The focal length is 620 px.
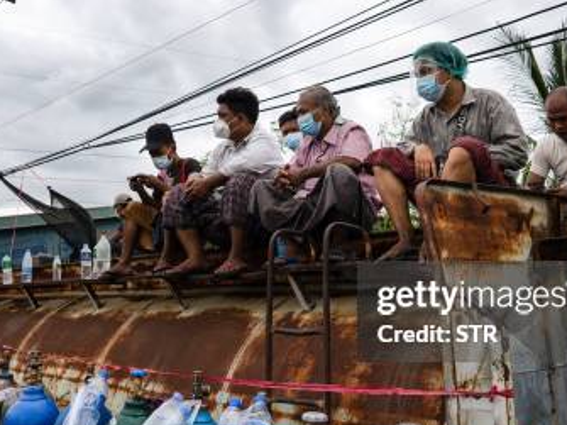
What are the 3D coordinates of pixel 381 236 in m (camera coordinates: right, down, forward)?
(0.68, 0.16, 4.28)

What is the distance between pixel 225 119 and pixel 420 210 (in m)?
2.45

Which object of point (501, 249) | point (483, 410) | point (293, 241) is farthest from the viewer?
point (293, 241)

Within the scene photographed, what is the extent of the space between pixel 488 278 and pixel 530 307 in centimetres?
30

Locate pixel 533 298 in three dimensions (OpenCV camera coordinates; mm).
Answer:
(1287, 443, 3224)

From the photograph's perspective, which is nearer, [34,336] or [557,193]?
[557,193]

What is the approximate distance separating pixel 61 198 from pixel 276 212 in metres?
8.30

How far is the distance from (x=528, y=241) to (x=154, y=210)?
381cm

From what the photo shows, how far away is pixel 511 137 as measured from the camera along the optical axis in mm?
4032

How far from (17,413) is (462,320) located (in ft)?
7.74

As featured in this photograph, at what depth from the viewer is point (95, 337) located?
17.8ft

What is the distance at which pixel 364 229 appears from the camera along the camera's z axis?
3.86 m

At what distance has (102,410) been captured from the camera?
3.36 m

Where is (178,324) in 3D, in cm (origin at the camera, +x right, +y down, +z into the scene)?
(-81, 86, 475)

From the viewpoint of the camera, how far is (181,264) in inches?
188

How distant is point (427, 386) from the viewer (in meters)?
2.91

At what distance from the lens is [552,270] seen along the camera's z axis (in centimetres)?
337

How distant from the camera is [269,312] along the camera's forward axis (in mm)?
3335

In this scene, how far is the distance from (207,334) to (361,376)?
147cm

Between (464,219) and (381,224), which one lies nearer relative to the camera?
(464,219)

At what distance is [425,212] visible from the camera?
9.54ft

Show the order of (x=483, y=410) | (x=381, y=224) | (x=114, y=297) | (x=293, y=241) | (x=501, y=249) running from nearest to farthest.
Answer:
(x=483, y=410) < (x=501, y=249) < (x=293, y=241) < (x=114, y=297) < (x=381, y=224)
